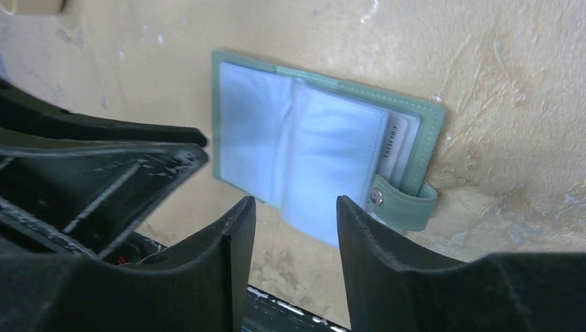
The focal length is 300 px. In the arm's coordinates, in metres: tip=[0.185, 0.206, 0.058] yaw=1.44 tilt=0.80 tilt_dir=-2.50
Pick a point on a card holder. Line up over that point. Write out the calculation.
Card holder: pixel (322, 137)
Going straight down, the gripper lands at: (335, 177)
Error right in the picture ≈ -0.009 m
Error up in the picture ≈ 0.023 m
Picture right, in the arm's axes = (cos(yaw), sin(yaw)) = (cos(1.44), sin(1.44)) = (0.130, 0.991)
Picture up, in the arm's axes = (-sin(yaw), cos(yaw)) = (-0.991, 0.130)
Move = error right × picture right + error up × picture up = -0.009 × (0.130, 0.991) + 0.023 × (-0.991, 0.130) = (-0.024, -0.006) m
New position = tip + move = (0.185, 0.206) + (-0.024, -0.006) = (0.161, 0.200) m
Length of the move = √((-0.024)² + (-0.006)²) = 0.025 m
Lined up before moving (within 0.02 m)? 0.025 ≥ 0.02, so no
